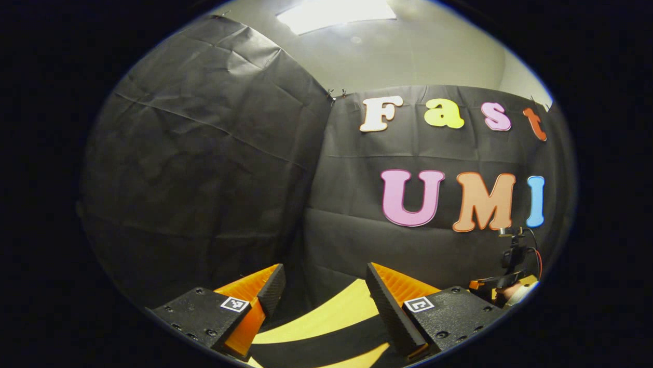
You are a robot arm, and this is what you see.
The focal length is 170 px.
What depth would a depth sensor at the camera report for the spot at (327,147)? Round it. Say it as you would aloud. -> one hundred eight centimetres
What is the true 3D distance from the spot at (363,100) to the spot at (218,174)? Round it. Say it as you would aloud. -> one hundred nine centimetres
Does the spot at (363,100) lie beyond 50 centimetres of the camera? (Y/N) -> Y
Tell me the distance from the viewpoint to the spot at (313,265). Round it. Say it as you would aloud. -> eighty-four centimetres
Which is further off, the spot at (449,106) or the spot at (198,238)? -> the spot at (449,106)
Can you estimate how far the spot at (327,147) is from the spot at (198,238)? Round it. Say it as you would aloud. -> ninety-five centimetres
